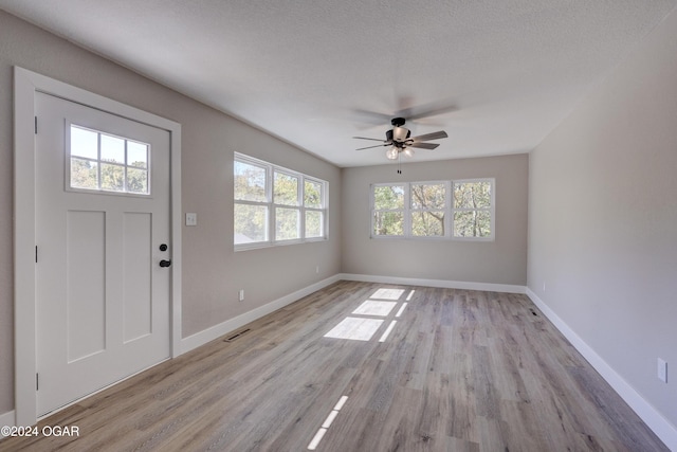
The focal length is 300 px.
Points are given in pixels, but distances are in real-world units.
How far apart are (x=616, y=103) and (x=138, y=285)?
13.4ft

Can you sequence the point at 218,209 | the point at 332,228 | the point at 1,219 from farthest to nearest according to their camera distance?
the point at 332,228, the point at 218,209, the point at 1,219

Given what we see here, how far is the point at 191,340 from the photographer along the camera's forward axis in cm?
298

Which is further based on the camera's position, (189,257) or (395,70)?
(189,257)

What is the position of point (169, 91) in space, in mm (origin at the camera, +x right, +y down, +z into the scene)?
(-1541, -1227, 2754)

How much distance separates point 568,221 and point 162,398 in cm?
417

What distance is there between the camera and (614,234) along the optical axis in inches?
92.6

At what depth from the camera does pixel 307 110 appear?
3.29 m

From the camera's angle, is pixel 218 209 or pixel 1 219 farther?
pixel 218 209

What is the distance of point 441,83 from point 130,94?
259 cm

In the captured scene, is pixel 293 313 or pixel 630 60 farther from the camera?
pixel 293 313

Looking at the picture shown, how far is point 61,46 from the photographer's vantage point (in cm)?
201

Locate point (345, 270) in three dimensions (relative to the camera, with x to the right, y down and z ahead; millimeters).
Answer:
(150, 969, 6578)

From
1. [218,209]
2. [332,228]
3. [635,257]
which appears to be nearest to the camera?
[635,257]

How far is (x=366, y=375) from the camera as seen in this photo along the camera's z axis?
249cm

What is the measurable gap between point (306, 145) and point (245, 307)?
2557 mm

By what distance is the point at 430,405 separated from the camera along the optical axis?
2.07m

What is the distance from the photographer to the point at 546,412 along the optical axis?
1.99 m

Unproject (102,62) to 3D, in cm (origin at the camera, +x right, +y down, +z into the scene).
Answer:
(-176, -121, 224)

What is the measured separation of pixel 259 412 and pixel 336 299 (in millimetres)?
2963

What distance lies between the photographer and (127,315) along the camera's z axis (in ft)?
7.98

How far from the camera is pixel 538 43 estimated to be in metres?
2.03

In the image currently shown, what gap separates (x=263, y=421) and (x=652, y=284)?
8.49ft
